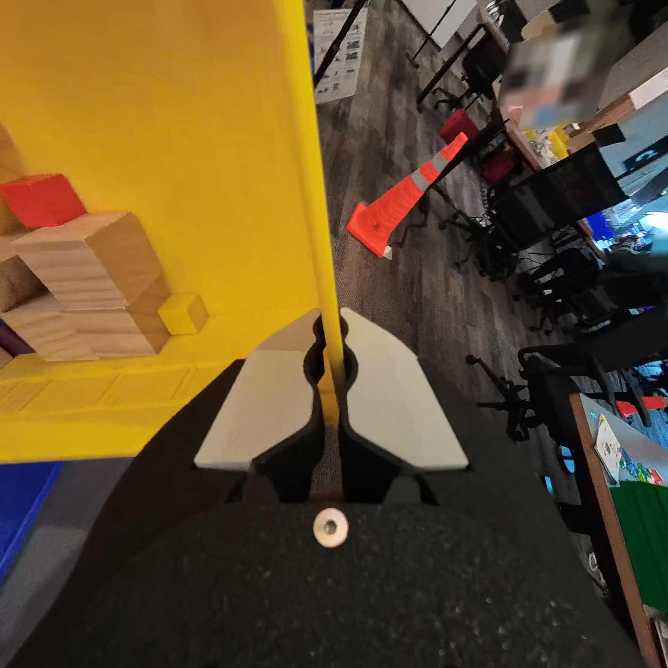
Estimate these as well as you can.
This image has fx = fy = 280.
Q: i need the depth for the spot at <332, 430>
[mm]
A: about 1191 millimetres
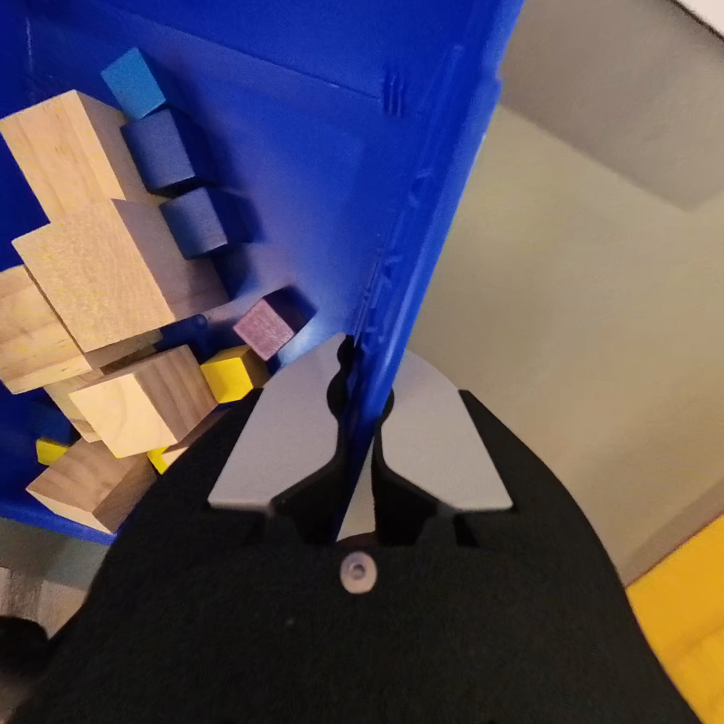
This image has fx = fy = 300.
Q: i need the depth for the spot at <59, 302>
[mm]
A: about 129 millimetres
